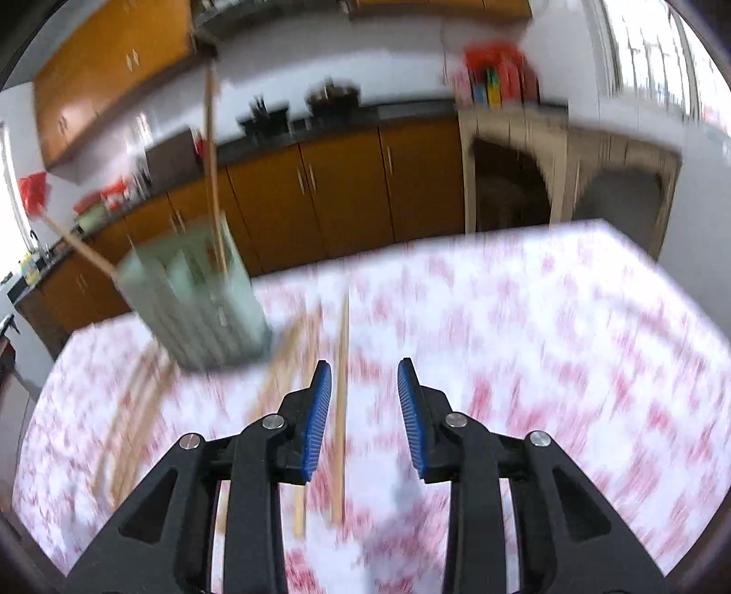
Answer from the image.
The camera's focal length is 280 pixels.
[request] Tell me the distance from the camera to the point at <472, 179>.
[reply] about 123.3 cm
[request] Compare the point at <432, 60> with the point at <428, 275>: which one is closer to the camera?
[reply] the point at <428, 275>
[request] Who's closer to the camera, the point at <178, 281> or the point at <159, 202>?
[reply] the point at <178, 281>
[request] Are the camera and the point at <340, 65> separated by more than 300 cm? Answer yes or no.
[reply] no
